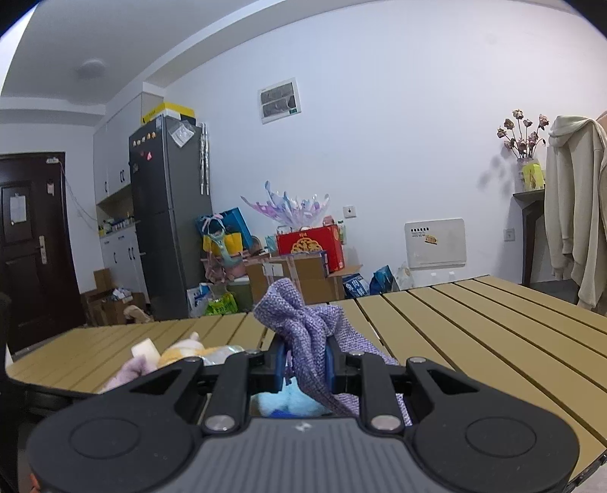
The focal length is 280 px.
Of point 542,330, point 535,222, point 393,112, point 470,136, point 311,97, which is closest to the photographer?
point 542,330

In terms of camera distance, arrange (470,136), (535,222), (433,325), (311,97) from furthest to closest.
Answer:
(311,97)
(470,136)
(535,222)
(433,325)

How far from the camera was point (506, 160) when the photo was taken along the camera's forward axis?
5.023 ft

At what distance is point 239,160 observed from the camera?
2.314 m

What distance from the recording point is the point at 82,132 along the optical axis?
252.1 cm

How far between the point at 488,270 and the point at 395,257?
0.733 metres

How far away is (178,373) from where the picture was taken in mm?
81

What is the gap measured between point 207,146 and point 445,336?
8.713 ft

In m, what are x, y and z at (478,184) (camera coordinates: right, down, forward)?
(1.250, -0.637, 1.667)

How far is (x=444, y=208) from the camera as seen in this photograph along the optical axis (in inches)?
71.16

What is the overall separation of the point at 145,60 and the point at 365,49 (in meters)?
2.290

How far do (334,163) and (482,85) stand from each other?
4.557 feet

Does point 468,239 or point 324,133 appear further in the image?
point 324,133

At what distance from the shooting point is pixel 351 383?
3.59 inches

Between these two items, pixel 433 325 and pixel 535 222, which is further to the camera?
pixel 535 222

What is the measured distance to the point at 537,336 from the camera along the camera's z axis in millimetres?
269

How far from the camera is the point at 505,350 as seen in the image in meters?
0.270

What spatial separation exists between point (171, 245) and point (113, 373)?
191.4 centimetres

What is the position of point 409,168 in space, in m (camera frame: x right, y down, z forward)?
(0.761, -0.764, 1.841)

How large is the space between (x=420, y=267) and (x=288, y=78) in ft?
6.214

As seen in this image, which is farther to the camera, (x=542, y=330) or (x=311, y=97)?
(x=311, y=97)

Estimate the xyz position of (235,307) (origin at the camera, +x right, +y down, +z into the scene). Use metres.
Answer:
(-0.530, 0.263, 2.136)

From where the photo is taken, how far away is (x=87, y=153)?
2642 millimetres
